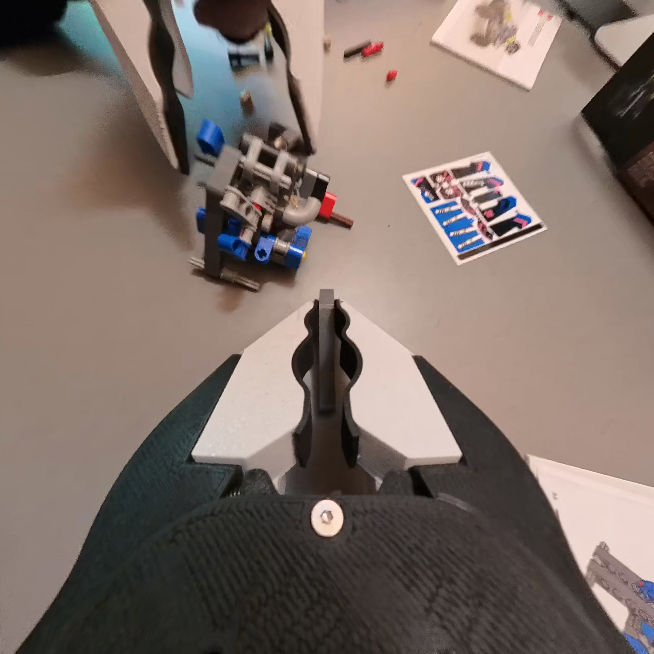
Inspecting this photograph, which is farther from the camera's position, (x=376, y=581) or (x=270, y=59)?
(x=270, y=59)

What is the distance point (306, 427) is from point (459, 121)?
280 millimetres

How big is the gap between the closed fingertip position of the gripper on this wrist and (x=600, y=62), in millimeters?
410

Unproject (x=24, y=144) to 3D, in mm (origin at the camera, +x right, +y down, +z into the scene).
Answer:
(-188, -113, 171)

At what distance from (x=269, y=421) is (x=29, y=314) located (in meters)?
0.158

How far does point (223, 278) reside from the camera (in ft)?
0.515

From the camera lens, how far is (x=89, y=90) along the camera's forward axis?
19.0 cm

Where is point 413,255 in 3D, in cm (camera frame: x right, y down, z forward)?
(5.8, -4.8, 18.4)

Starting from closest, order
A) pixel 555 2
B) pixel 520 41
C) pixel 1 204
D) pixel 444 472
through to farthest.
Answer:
pixel 444 472, pixel 1 204, pixel 520 41, pixel 555 2

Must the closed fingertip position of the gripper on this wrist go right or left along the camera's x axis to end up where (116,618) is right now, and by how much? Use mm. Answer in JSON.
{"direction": "left", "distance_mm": 30}

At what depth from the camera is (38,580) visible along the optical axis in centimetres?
11.0

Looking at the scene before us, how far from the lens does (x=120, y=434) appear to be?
0.130 m

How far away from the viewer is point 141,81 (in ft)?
0.362

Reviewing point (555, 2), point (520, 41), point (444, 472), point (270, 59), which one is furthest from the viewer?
point (555, 2)

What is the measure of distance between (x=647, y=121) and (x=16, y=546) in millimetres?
456

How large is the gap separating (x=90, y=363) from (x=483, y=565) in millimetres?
173

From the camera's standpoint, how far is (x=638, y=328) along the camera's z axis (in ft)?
0.617

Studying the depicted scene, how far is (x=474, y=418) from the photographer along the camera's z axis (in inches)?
2.86

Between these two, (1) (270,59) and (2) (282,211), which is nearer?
(2) (282,211)

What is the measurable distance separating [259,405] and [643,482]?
8.78 inches

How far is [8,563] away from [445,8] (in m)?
0.520

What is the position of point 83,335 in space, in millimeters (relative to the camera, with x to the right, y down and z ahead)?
(-126, 4, 142)

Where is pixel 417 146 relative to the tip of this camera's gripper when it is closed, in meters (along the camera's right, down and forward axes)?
(0.071, -0.127, 0.063)

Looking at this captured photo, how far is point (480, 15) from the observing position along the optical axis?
0.278m

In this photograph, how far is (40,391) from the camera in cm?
13.1

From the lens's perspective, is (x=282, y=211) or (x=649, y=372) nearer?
(x=282, y=211)

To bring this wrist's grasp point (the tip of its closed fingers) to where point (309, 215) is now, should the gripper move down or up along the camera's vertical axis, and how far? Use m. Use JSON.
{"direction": "up", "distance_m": 0.042}
